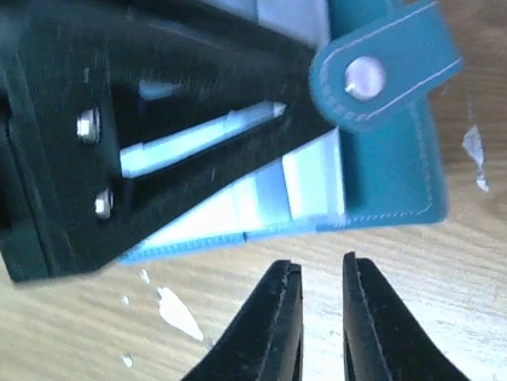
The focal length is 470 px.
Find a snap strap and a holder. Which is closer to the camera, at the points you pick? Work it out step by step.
Snap strap: at (385, 67), depth ≈ 10.0 cm
Holder: at (397, 157), depth ≈ 13.6 cm
Compare the depths: 10.0 < 13.6
Closer to the camera: snap strap
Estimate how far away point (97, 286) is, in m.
0.234
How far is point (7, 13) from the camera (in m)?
0.086
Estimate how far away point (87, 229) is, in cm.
10.9
